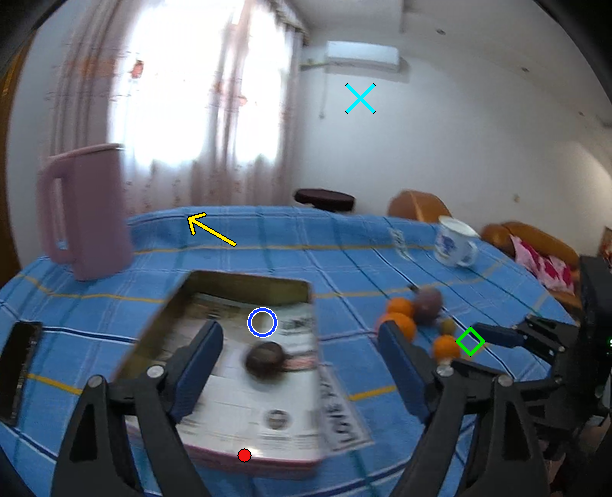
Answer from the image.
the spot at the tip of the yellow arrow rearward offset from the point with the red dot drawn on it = 30.8 centimeters
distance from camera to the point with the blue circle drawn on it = 25.9 centimeters
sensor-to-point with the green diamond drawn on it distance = 24.2 centimeters
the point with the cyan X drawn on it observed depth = 205.6 centimeters
